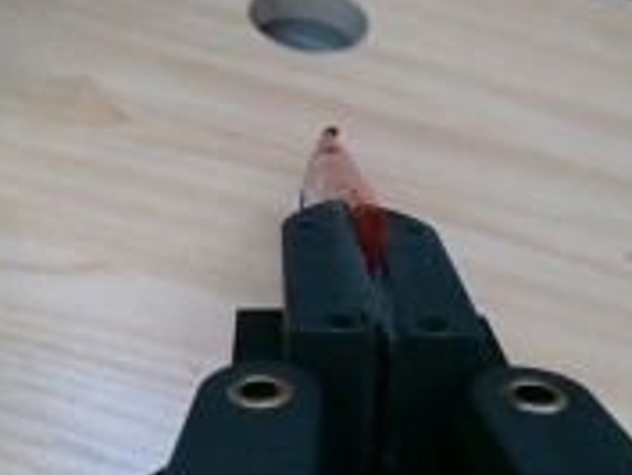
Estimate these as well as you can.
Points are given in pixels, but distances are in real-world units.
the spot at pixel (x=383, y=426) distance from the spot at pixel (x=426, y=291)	1.6 centimetres
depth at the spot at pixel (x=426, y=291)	9.0 centimetres
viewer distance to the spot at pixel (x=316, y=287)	9.0 centimetres
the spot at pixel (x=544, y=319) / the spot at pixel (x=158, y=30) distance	17.9 centimetres
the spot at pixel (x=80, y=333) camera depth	20.5 centimetres
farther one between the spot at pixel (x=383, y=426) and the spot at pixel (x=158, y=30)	The spot at pixel (x=158, y=30)
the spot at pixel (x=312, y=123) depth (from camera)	27.7 centimetres
